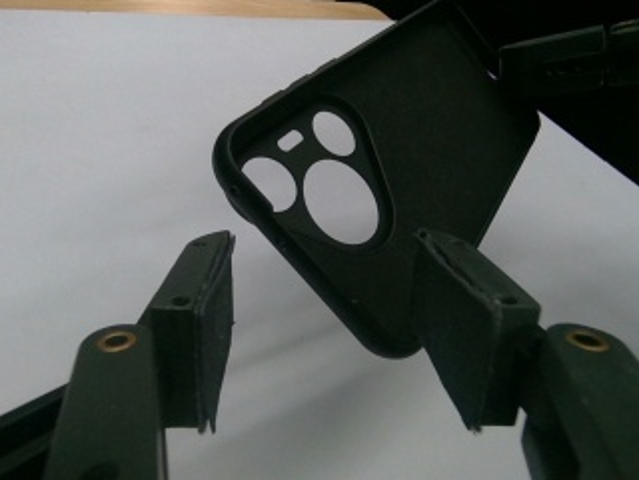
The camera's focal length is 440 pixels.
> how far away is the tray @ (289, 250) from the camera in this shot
not visible
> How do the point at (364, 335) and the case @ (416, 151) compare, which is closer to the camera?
the point at (364, 335)
